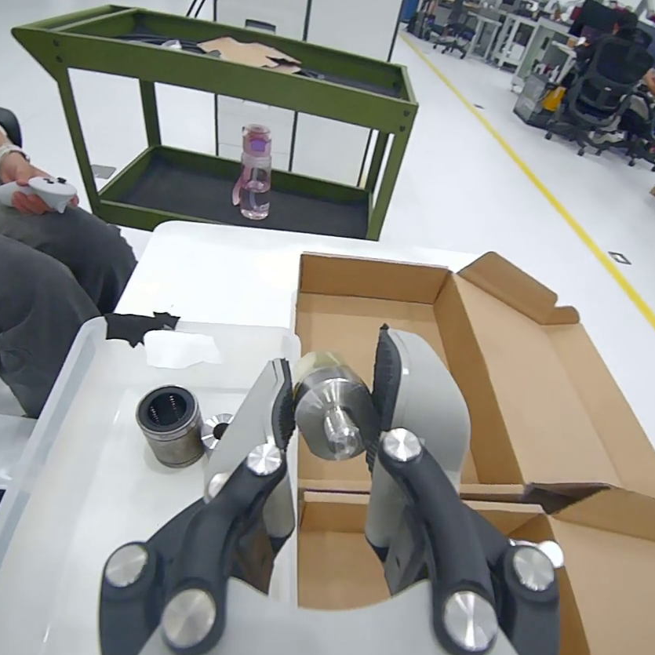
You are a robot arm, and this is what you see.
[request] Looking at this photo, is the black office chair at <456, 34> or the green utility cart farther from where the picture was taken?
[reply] black office chair
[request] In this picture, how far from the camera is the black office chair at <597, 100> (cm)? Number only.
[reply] 301.0
